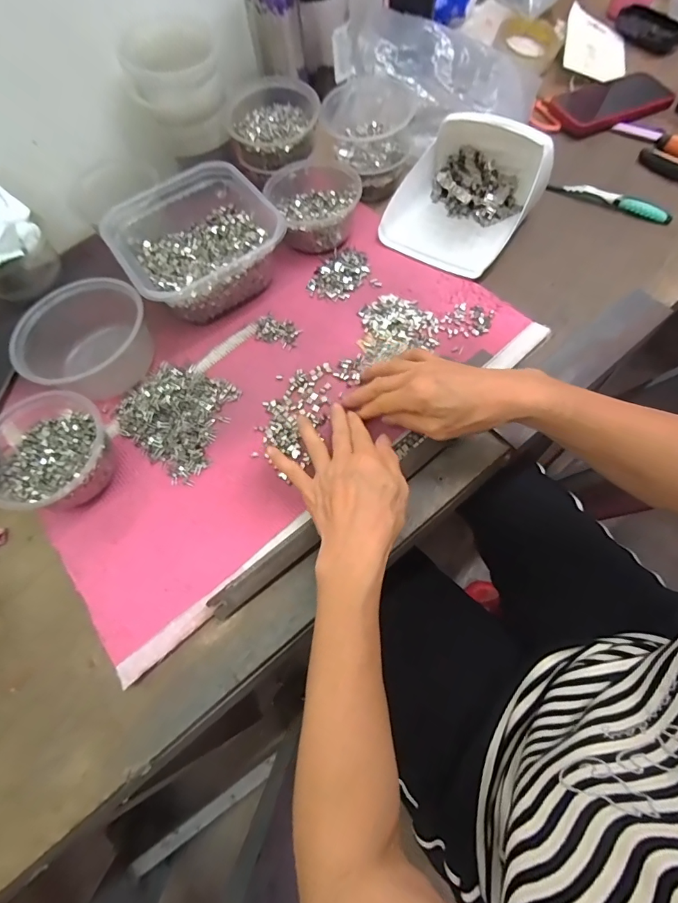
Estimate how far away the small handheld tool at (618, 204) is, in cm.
53.5
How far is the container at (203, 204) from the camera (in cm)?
50.3
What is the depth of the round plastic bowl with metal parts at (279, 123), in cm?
55.2
